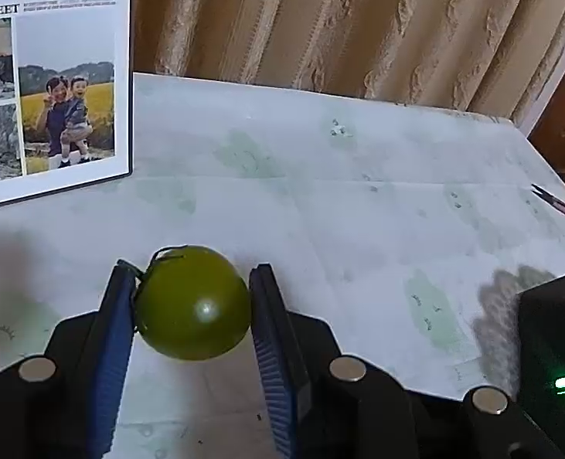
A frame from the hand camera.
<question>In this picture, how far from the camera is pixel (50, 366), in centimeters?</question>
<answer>Pixel (50, 366) appears at a camera distance of 7.7 centimeters.</answer>
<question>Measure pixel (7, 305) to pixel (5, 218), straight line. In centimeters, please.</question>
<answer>Measured in 3D, the distance from pixel (7, 305) to pixel (5, 218) is 6.8 centimeters.</answer>
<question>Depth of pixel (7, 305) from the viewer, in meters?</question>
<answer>Measured from the camera, pixel (7, 305) is 0.233 meters away.</answer>
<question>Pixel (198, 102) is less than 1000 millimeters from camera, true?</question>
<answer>yes</answer>
